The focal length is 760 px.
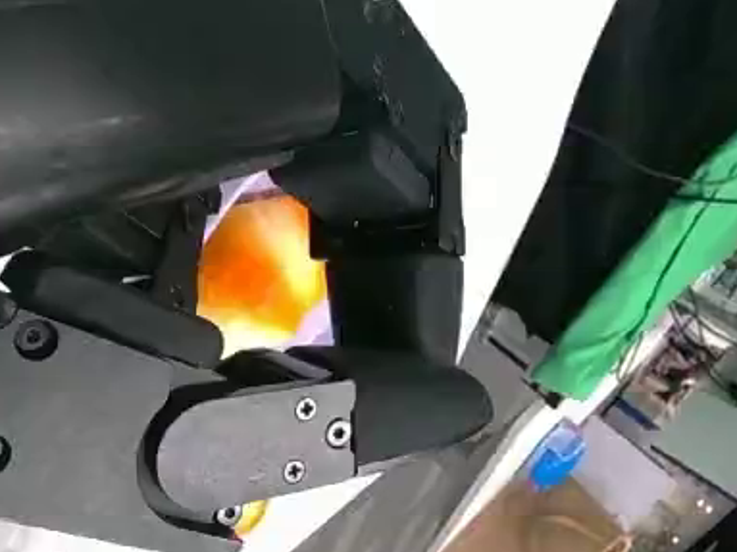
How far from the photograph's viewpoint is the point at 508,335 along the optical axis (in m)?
1.028

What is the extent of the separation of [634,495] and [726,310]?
440.7 cm

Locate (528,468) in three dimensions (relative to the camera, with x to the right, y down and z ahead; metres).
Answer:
(0.291, 0.353, 1.369)

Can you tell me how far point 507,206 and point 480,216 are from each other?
1.91 inches

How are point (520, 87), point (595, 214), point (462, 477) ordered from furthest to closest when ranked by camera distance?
point (462, 477)
point (595, 214)
point (520, 87)

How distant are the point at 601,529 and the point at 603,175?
0.777m

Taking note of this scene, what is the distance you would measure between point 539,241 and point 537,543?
657 millimetres

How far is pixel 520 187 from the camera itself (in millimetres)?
631

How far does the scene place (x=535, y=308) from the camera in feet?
3.201

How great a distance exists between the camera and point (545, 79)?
528mm

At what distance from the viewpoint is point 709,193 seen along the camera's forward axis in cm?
79.3

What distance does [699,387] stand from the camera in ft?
4.492

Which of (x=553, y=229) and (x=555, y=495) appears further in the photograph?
(x=555, y=495)

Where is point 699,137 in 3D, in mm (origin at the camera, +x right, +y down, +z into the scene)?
(322, -135, 754)

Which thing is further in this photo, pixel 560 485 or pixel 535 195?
pixel 560 485

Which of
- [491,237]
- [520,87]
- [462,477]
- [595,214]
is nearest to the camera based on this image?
[520,87]

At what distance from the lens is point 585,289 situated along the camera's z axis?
91.9 cm

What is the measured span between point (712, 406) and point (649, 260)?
2.008ft

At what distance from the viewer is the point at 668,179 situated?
0.788 meters

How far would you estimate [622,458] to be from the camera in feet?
18.053

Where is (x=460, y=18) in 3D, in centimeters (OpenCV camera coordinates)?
(4.6, -12.9, 39.1)

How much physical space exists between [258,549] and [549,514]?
81.2 cm
